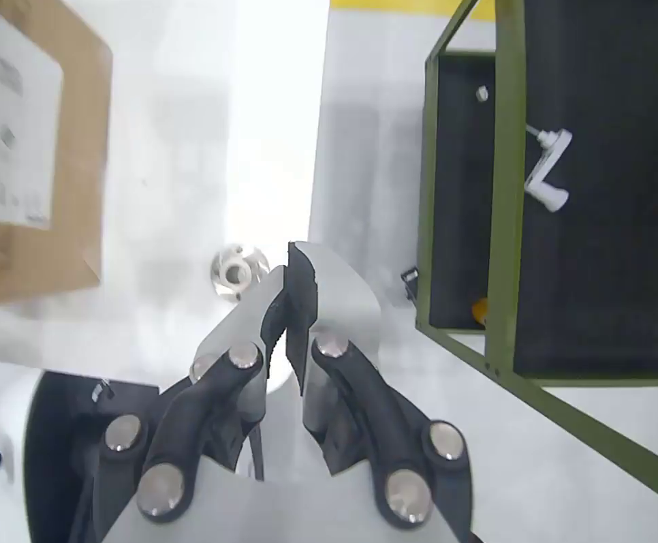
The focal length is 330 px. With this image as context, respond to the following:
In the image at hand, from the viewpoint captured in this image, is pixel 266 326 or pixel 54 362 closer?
pixel 266 326

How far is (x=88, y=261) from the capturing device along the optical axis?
0.282m

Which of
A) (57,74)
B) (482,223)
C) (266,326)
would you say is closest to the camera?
(266,326)

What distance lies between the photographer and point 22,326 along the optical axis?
29.2 centimetres

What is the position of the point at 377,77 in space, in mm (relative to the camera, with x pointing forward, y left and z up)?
(912, -128, 540)

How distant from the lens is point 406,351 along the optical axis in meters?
0.991

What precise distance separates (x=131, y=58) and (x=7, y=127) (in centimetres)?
14.6

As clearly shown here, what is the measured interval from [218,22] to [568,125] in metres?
0.522

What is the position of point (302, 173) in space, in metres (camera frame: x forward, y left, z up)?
(0.301, 0.028, 0.090)

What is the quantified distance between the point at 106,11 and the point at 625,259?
768 millimetres

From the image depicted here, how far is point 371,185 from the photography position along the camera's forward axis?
36.95 inches

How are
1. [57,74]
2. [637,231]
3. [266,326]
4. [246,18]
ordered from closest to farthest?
[266,326], [57,74], [246,18], [637,231]

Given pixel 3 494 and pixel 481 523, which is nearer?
pixel 3 494

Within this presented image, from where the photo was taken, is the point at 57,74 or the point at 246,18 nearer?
the point at 57,74

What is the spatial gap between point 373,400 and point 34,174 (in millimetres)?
286

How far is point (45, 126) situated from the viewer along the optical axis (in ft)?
0.713

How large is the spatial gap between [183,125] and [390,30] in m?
0.873

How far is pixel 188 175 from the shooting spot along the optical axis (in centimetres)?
29.4

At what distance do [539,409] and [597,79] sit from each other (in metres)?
0.503

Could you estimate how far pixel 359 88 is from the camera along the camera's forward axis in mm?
910

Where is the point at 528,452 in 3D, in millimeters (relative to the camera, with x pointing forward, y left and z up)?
(1070, -631, -578)

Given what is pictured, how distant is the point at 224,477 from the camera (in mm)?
58

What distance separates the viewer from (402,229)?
0.955 meters
